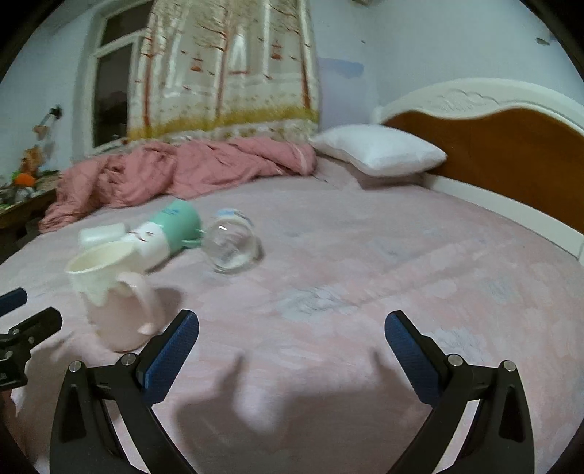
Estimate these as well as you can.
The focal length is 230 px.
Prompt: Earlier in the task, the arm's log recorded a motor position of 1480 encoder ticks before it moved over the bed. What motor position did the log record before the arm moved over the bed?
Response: The log recorded a motor position of 1480 encoder ticks.

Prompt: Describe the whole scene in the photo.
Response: The camera looks across a bed in a bedroom with pale blue walls, a curved headboard and a window behind a curtain. A mug and a few other small items sit on the left part of the bed, with bunched-up cloth and a pillow farther back. Black gripper parts with blue pads reach in from the bottom and left edges.

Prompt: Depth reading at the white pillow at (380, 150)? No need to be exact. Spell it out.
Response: twenty-seven inches

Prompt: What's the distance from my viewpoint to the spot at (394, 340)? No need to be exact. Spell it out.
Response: four inches

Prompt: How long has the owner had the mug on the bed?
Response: Can't tell from the photo.

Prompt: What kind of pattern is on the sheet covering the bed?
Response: It has a faint, pale printed pattern on a light pinkish background.

